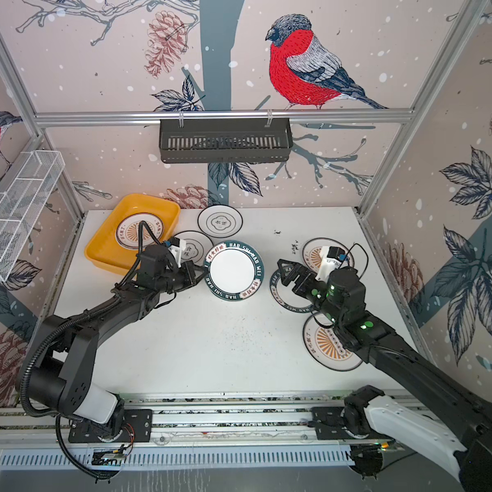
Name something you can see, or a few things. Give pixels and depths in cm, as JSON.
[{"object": "black hanging wire basket", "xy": [269, 140], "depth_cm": 95.0}]
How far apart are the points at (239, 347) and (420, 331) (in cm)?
58.9
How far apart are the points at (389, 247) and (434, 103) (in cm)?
48.2
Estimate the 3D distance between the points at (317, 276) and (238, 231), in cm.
47.2
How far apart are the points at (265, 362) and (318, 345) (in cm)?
16.6
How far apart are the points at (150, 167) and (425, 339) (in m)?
1.080
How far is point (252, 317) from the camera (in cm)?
93.4
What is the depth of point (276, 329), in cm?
90.9
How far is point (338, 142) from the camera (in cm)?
104.2
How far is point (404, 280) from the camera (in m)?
1.022
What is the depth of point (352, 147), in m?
1.060
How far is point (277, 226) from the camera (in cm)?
117.3
